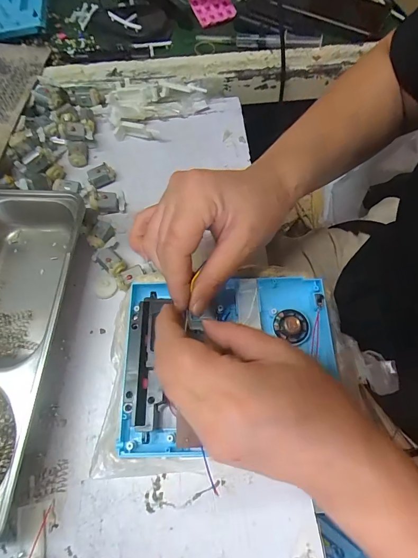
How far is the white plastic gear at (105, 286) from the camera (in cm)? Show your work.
Edge pixels: (105, 273), (105, 299)
Real size ≈ 2.5 cm
Size in the image = 299 − 273 = 26 px
Focal length ≈ 320 px
Distance = focal length × real size / size in the image = 320 × 2.5 / 26 = 30.8 cm
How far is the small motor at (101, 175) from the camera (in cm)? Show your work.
Edge pixels: (88, 182), (114, 170)
Real size ≈ 3.2 cm
Size in the image = √((114 − 88)² + (182 − 170)²) = 29 px
Distance = focal length × real size / size in the image = 320 × 3.2 / 29 = 35.3 cm
